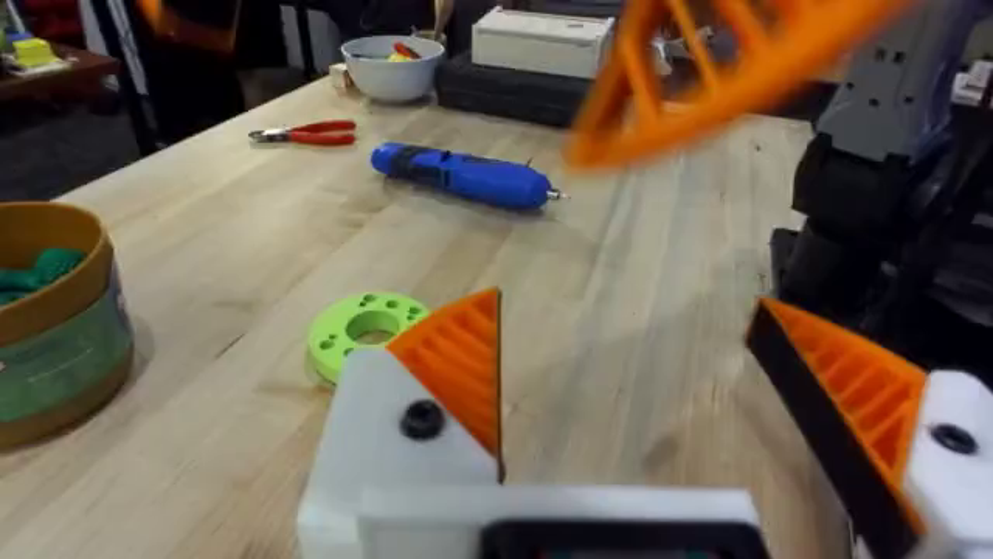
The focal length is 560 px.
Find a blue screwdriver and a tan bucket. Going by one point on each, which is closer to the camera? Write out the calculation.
Blue screwdriver: pixel (467, 174), depth ≈ 58.2 cm
Tan bucket: pixel (55, 317), depth ≈ 30.4 cm
Depths: 30.4 < 58.2
Closer: tan bucket
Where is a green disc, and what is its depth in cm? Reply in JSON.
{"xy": [365, 333], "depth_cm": 41.9}
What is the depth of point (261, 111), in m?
0.809
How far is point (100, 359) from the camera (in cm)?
34.0
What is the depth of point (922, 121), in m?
0.351
